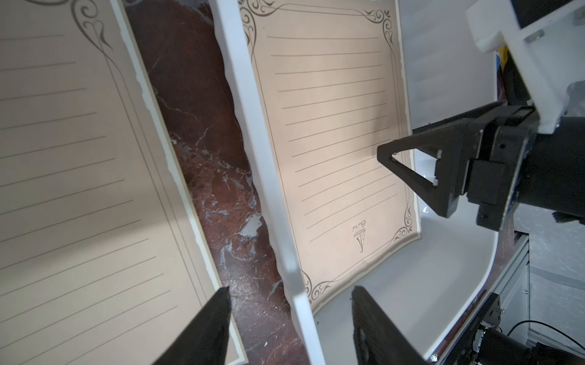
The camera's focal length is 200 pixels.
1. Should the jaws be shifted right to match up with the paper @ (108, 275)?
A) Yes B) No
B
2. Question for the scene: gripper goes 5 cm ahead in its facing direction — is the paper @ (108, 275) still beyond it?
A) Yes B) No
B
